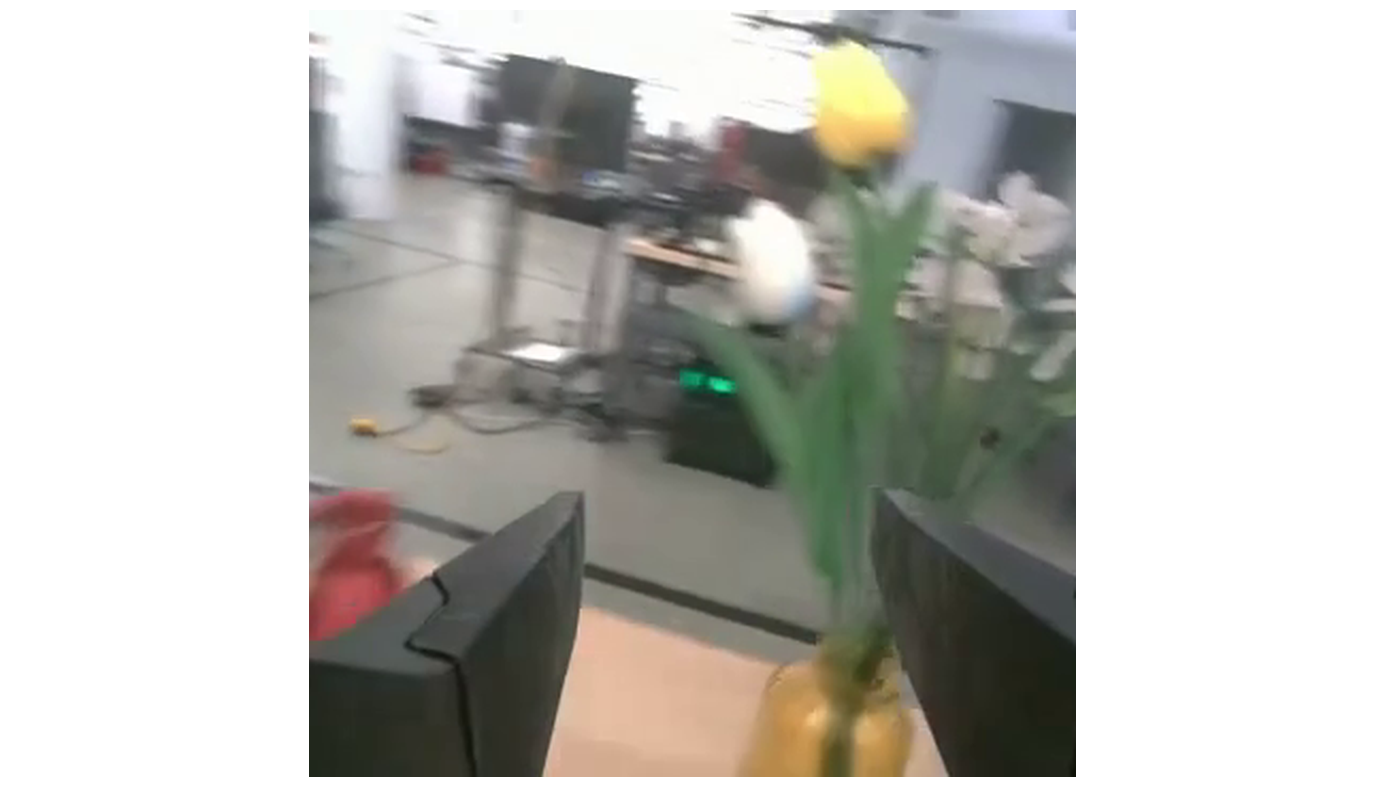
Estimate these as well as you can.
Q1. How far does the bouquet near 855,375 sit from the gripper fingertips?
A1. 0.174 meters.

